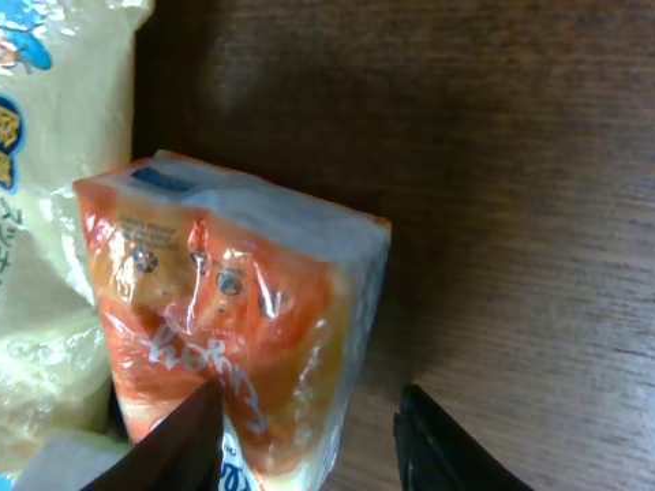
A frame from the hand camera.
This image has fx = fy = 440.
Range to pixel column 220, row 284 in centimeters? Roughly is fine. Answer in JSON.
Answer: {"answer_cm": 7}
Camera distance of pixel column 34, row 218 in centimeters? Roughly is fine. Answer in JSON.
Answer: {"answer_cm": 10}
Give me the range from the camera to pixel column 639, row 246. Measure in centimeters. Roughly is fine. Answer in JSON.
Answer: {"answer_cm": 7}
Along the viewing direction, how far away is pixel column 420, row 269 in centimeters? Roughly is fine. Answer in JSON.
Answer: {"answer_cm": 9}
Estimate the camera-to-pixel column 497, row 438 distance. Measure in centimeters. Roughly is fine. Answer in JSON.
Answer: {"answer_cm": 10}
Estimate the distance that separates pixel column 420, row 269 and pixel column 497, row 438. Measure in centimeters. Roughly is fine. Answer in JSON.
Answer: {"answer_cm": 4}
